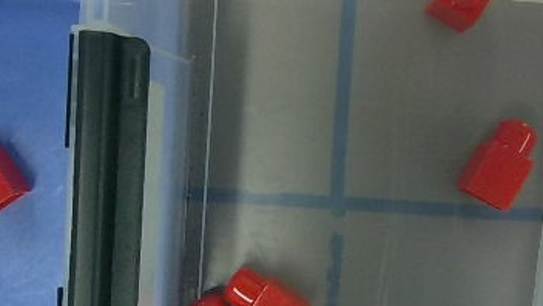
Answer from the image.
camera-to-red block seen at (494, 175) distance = 18 in
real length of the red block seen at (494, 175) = 2 in
